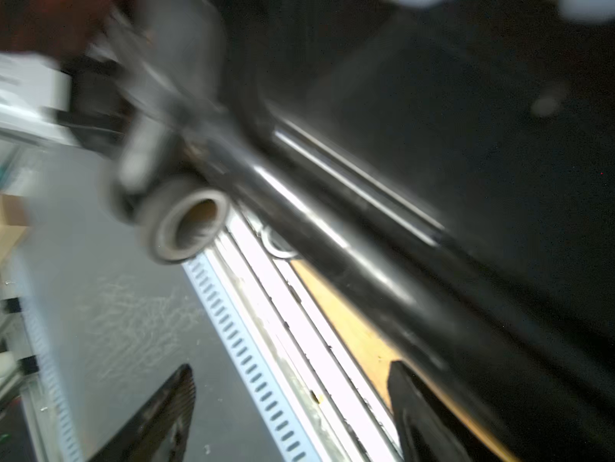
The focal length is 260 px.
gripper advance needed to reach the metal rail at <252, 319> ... 0.175 m
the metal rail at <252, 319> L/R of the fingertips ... left
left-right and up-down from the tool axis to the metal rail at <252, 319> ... 0.039 m left and 0.146 m down
